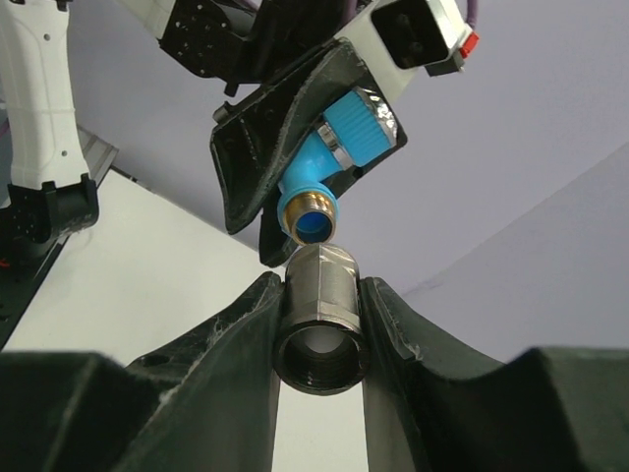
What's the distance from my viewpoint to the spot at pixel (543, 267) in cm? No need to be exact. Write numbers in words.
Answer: eighty-one centimetres
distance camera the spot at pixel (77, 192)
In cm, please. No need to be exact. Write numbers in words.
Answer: fifty-one centimetres
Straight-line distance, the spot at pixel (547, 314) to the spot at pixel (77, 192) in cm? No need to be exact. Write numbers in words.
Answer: seventy-eight centimetres
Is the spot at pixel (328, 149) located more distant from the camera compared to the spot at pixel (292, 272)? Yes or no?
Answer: yes
